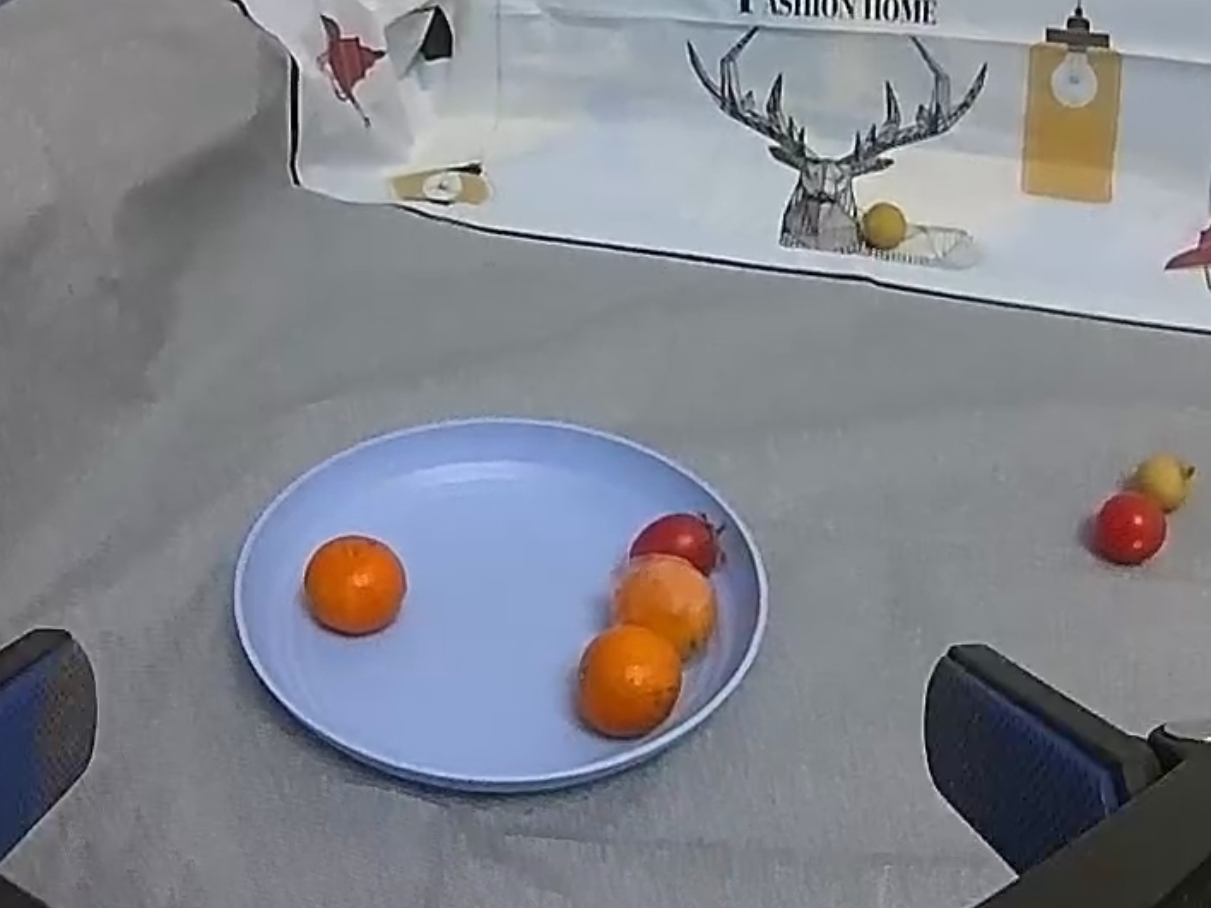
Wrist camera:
> Does the red fruit near (x=1126, y=530) appear to the left or to the right of the blue plate near (x=508, y=524) in the frame?
right
> To bring the red tomato near (x=690, y=539) to the blue plate near (x=508, y=524), is the motion to the right or to the left in the image?
left
> Is the blue plate near (x=508, y=524) under 9.8 cm across?
no
